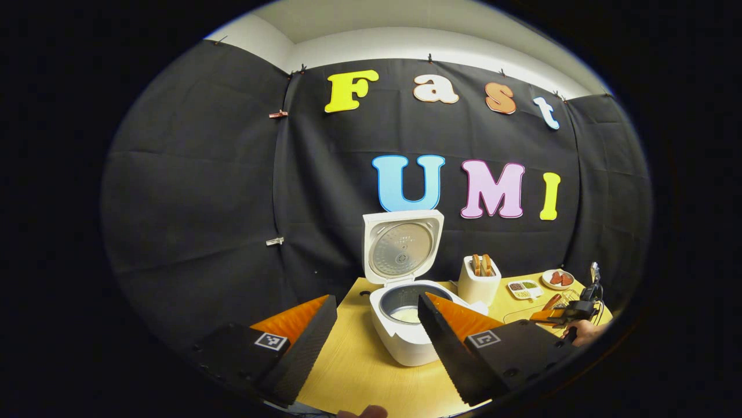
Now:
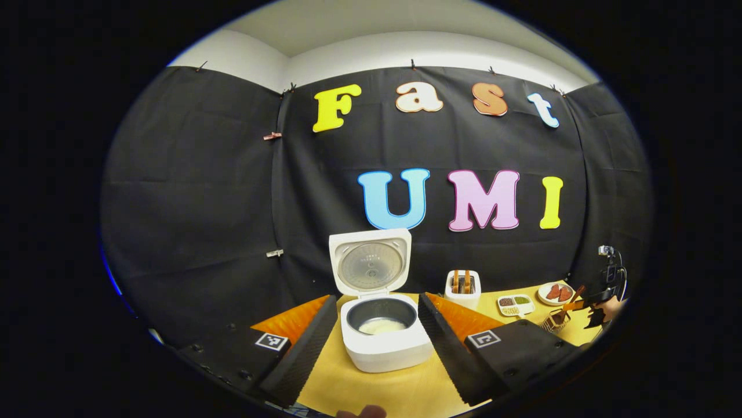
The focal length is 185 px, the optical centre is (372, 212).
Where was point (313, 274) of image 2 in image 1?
[316, 264]
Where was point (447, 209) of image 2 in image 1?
[459, 197]
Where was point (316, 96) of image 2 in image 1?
[330, 78]
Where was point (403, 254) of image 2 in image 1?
[434, 236]
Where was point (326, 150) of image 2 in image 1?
[337, 131]
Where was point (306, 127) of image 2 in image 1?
[317, 107]
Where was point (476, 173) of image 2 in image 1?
[487, 164]
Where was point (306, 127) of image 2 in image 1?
[316, 107]
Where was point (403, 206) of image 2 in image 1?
[418, 192]
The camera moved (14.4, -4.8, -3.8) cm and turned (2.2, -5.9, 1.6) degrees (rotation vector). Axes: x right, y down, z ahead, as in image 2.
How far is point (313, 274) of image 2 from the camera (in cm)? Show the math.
Match in image 1: (316, 264)
Lens distortion: too large to triangulate
Depth ≈ 96.0 cm
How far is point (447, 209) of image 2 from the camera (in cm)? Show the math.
Match in image 1: (459, 197)
Lens distortion: too large to triangulate
Depth ≈ 76.9 cm
